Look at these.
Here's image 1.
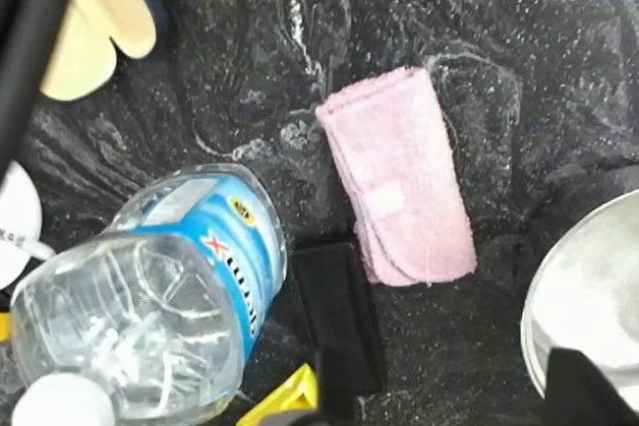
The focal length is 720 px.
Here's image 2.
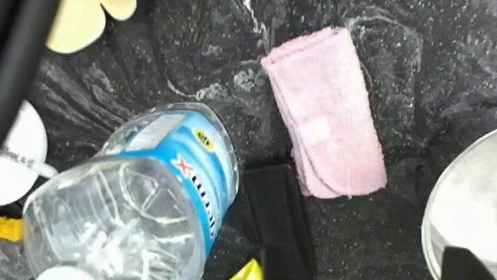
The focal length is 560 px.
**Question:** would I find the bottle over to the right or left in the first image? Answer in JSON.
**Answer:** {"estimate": "left"}

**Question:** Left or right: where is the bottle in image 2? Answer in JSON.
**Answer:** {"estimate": "left"}

